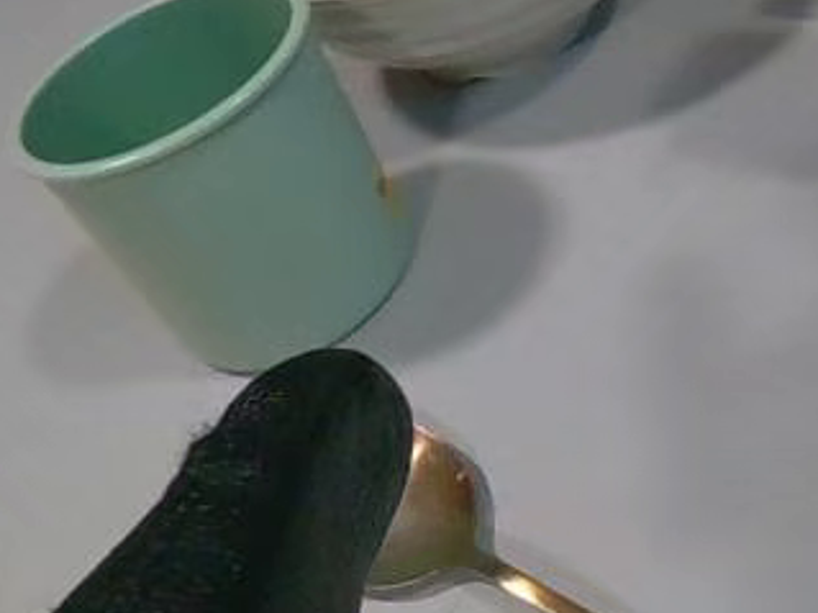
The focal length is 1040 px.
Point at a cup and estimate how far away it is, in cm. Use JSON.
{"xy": [193, 134], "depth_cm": 22.5}
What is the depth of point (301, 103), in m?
0.248
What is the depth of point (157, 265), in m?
0.250
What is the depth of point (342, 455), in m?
0.084
